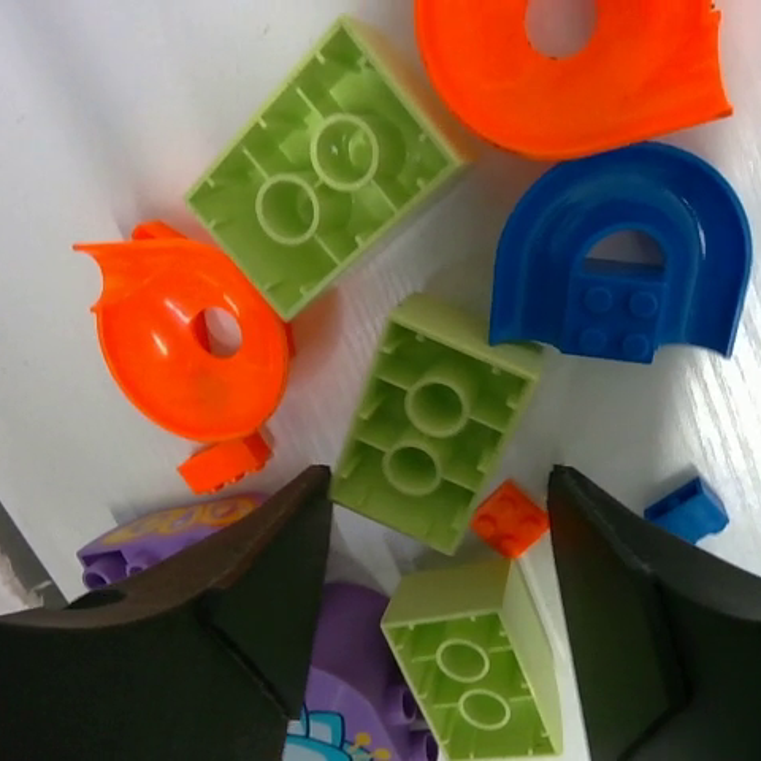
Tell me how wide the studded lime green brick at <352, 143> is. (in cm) 3.1
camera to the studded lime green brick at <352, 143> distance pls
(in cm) 11.4
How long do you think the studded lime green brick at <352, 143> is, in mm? 49
